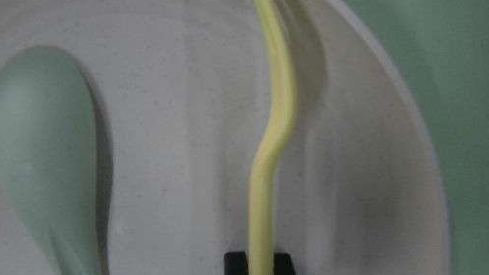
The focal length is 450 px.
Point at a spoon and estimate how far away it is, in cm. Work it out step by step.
Position in the image: (42, 123)
Edge pixels: (11, 202), (95, 194)
Span in pixels = sqrt((95 - 11)^2 + (202 - 194)^2) = 84 px
Real span: about 2.9 cm
Distance = focal length * real span / span in pixels = 450 * 2.9 / 84 = 15.5 cm
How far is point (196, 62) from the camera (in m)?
0.151
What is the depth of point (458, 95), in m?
0.142
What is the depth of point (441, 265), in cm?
14.1
